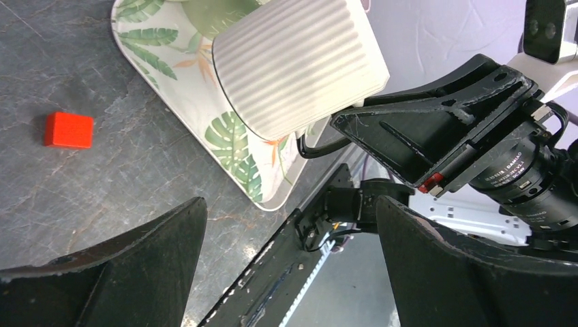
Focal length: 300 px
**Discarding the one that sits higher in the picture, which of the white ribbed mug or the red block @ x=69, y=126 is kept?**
the red block

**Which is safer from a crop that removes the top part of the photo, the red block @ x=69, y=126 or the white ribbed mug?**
the red block

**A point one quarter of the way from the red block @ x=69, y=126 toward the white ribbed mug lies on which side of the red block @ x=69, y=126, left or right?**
right

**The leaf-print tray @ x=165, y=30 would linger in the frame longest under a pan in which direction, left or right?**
left

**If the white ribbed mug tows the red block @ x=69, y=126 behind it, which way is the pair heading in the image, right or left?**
right

